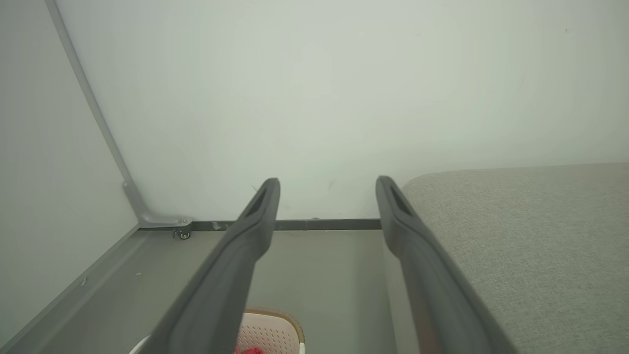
Question: From the camera, how far is the surface at (334, 159)? Reply in plain English.
Answer: The camera is 771 millimetres from the surface at (334, 159).

Question: Are the camera and the surface at (578, 280) less than 360 millimetres apart? Reply YES or NO.
Answer: YES

Question: Can you tell how far the surface at (157, 98) is from the camera? Reply in plain English.
Answer: About 747 millimetres from the camera.

Question: Work out how far the surface at (342, 162) is from the camera's viewpoint. Reply in plain English.
Answer: About 772 millimetres from the camera.

Question: Where along the depth axis is the surface at (413, 265), counting from the camera? Reply in plain English.
Answer: That's 72 millimetres.

Question: Camera-to-surface at (408, 79) range? Reply in plain English.
Answer: Its depth is about 632 millimetres.

Question: What distance separates the surface at (380, 146) from the camera? Reply in plain English.
Answer: 732 millimetres or so.

